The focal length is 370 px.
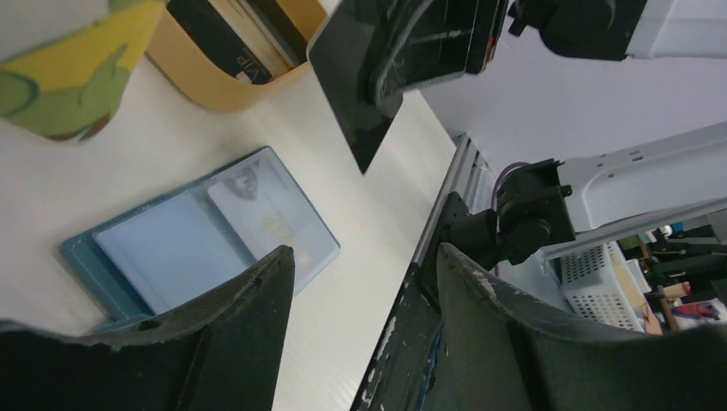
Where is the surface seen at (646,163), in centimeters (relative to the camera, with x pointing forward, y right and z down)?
(32.4, 24.5, -3.9)

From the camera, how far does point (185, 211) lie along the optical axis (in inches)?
8.54

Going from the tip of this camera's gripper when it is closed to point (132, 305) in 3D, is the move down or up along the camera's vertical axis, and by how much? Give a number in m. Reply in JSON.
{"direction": "down", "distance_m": 0.030}

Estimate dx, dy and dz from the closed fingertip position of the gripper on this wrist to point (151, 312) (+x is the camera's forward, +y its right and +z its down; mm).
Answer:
(35, -107, 34)

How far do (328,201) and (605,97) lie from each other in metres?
0.522

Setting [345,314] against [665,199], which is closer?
[345,314]

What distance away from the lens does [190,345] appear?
62mm

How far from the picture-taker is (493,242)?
0.402 m

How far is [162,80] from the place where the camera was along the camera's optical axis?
0.820ft

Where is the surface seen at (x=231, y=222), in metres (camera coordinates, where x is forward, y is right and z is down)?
(0.235, -0.088, 0.010)

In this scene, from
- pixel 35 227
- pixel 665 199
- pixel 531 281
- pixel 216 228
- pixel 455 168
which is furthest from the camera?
pixel 531 281

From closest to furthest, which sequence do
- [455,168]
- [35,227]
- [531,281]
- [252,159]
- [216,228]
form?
1. [35,227]
2. [216,228]
3. [252,159]
4. [455,168]
5. [531,281]

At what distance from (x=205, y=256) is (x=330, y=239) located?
0.094 m

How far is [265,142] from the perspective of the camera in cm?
30.0

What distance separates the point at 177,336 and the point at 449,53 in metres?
0.198

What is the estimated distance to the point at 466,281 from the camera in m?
0.102

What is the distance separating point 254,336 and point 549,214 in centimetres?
33.2

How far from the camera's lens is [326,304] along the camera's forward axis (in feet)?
0.928

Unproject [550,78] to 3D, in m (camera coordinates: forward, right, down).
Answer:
(0.605, 0.298, -0.212)

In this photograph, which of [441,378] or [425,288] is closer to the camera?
[441,378]

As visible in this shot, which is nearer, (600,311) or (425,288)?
(425,288)

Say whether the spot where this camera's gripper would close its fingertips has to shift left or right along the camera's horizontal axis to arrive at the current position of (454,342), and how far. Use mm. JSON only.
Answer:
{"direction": "right", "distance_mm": 29}

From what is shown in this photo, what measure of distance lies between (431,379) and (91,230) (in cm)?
28.7

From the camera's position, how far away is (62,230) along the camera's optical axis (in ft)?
0.580

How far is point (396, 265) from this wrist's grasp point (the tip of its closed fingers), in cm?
22.6

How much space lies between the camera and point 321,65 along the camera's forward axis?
0.136m

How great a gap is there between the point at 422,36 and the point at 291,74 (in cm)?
15.9
